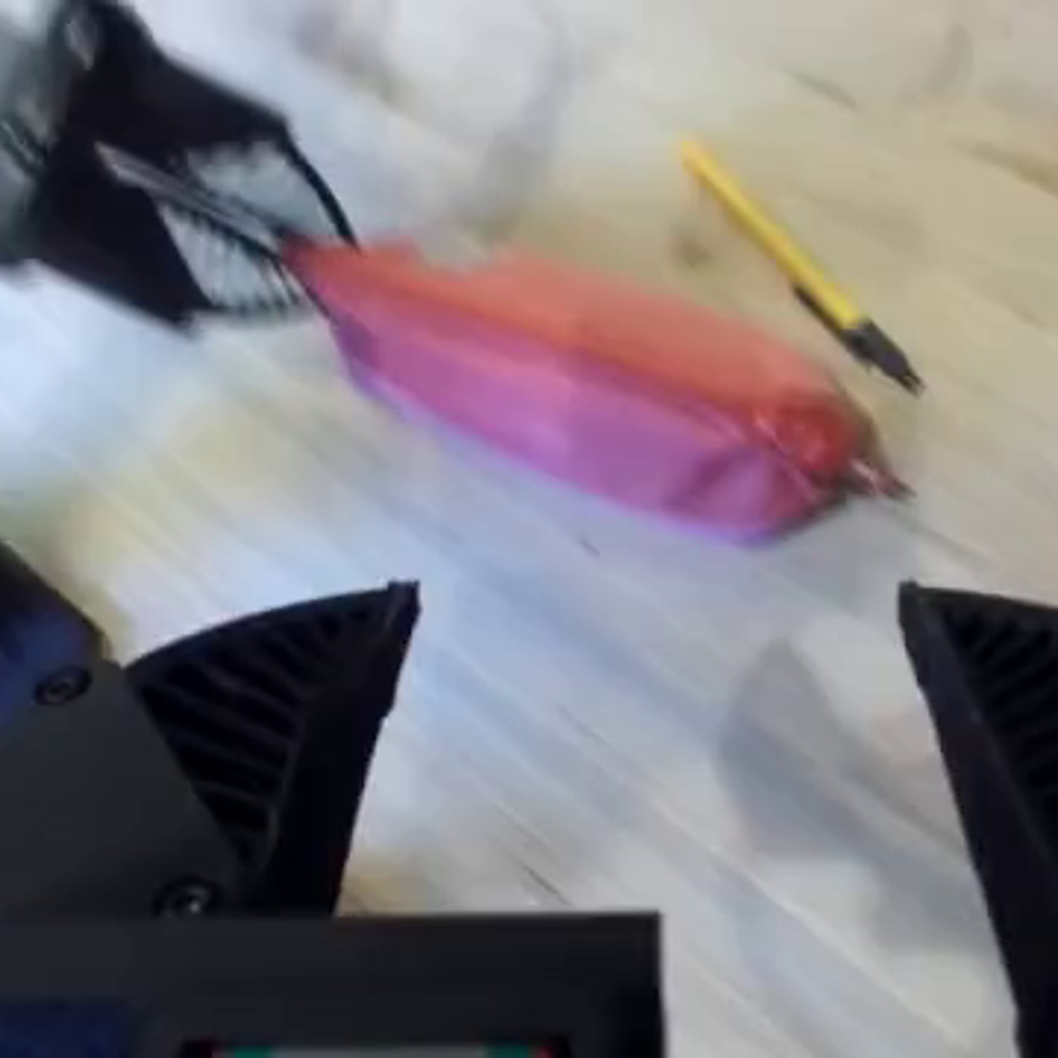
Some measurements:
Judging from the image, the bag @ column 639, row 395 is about 23.2 centimetres long.
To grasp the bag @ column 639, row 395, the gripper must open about 7.5 centimetres.
